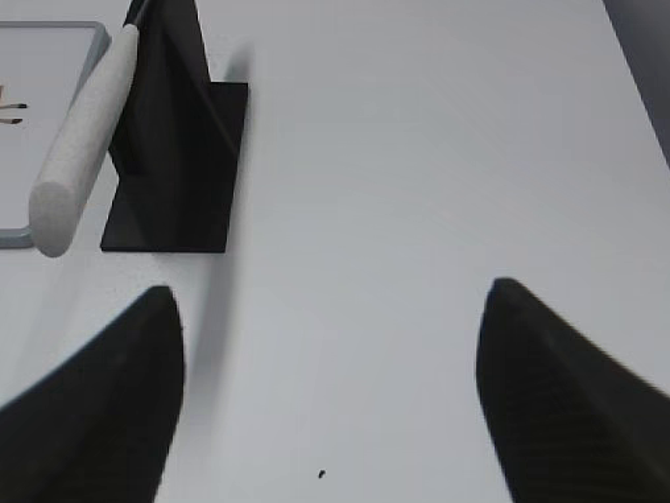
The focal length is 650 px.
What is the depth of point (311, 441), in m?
0.338
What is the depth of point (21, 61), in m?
0.509
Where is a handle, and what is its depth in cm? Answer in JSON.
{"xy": [69, 172], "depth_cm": 25.6}
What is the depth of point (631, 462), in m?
0.067
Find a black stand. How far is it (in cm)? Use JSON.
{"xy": [174, 148], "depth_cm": 39.6}
